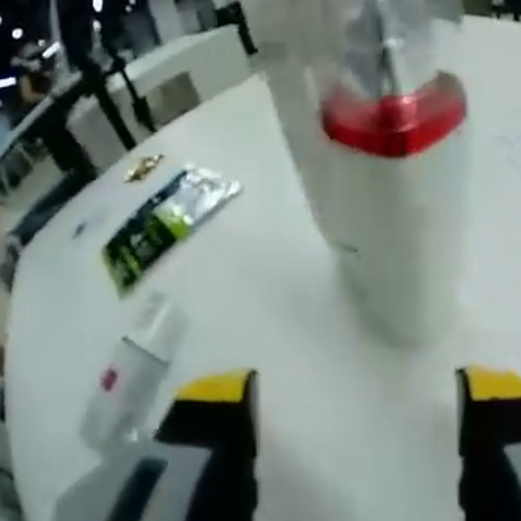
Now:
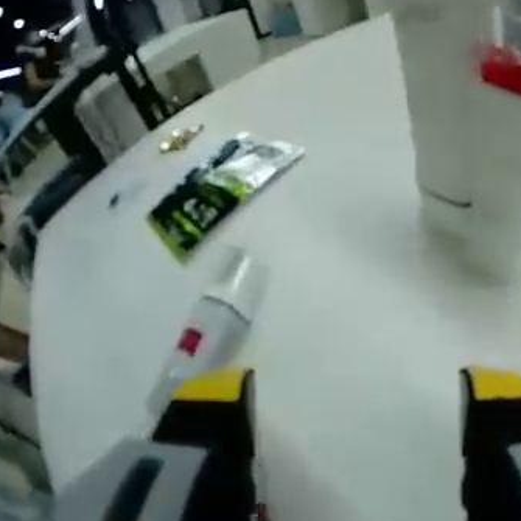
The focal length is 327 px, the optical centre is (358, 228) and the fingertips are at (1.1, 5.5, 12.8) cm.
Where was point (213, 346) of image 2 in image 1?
[126, 385]
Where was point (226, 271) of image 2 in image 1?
[145, 317]
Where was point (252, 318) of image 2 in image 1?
[170, 357]
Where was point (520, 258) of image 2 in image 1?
[429, 309]
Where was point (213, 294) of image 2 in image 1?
[132, 338]
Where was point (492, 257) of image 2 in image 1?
[390, 313]
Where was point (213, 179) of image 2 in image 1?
[157, 215]
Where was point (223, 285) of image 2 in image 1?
[141, 330]
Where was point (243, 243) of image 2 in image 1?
[167, 288]
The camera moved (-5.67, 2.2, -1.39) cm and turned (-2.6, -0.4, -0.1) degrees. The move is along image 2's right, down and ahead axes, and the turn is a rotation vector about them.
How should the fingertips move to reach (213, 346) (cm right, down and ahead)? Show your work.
In image 1: (126, 385)
Lens distortion: too large to triangulate
Depth by eye ≈ 16.2 cm
Right of the camera ≈ -8.1 cm
Down from the camera ≈ 6.6 cm
From the fingertips = (right, down, depth) − fingertips = (-8.1, 6.6, 16.2) − (1.1, 5.5, 12.8) = (-9.2, 1.1, 3.4) cm
Between the fingers? no
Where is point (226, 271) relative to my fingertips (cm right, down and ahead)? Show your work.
In image 1: (145, 317)
Lens distortion: too large to triangulate
Depth by eye ≈ 19.9 cm
Right of the camera ≈ -8.6 cm
Down from the camera ≈ 2.8 cm
From the fingertips = (right, down, depth) − fingertips = (-8.6, 2.8, 19.9) − (1.1, 5.5, 12.8) = (-9.7, -2.7, 7.1) cm
Between the fingers? no
